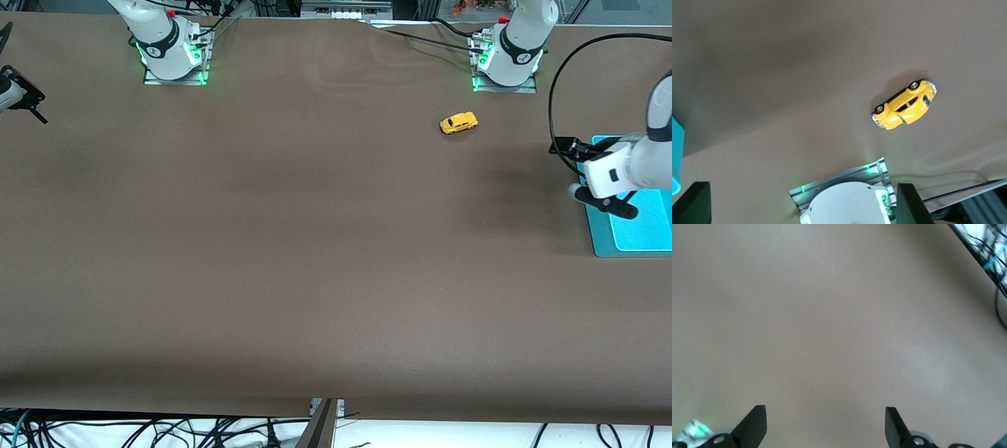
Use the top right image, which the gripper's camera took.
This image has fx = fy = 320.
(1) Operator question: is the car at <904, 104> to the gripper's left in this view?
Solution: No.
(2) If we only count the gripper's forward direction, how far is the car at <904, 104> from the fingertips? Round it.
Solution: Roughly 0.34 m.
